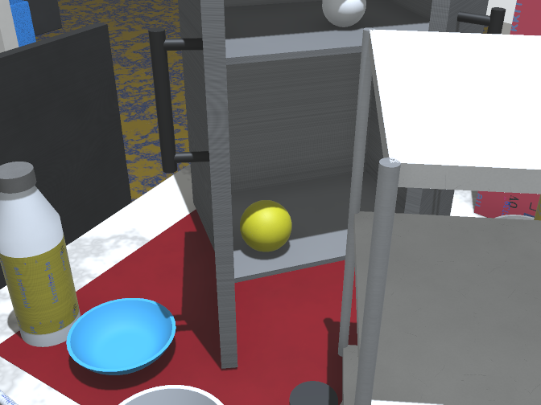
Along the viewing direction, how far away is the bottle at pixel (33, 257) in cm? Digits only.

51.0

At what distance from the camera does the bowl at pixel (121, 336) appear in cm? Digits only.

56.4

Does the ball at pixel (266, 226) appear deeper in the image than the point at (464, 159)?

Yes.

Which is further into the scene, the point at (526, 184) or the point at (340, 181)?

point at (340, 181)

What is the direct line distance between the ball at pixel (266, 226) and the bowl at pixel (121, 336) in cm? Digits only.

18.0

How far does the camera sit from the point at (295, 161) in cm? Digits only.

79.2

